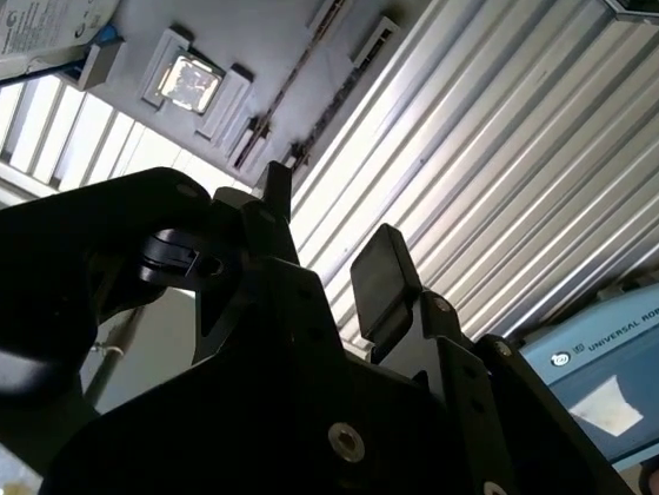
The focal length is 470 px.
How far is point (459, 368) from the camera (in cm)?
9.2
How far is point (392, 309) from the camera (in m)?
0.13
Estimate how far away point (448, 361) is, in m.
0.09
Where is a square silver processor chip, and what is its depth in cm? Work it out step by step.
Pixel: (190, 85)
Endpoints: (167, 71), (214, 95)
Apparent size = √((214 - 167)² + (95 - 71)²) = 53 px
Physical size ≈ 3.5 cm
Distance from the camera = focal length × physical size / apparent size = 470 × 3.5 / 53 = 31.0 cm
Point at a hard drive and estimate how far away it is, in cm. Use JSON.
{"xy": [22, 10], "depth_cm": 21.2}
